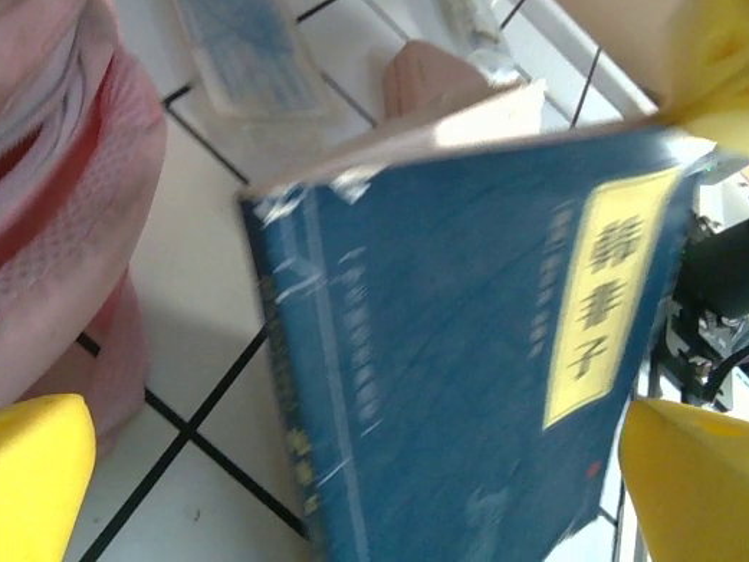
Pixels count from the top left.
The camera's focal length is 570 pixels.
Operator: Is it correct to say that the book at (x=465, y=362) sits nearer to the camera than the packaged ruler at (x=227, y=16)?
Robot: yes
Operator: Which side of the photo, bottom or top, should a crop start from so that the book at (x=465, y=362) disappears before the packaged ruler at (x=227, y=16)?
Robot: bottom
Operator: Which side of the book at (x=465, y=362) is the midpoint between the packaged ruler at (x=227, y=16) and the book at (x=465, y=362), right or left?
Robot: left
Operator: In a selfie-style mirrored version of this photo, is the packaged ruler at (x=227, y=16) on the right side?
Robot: yes
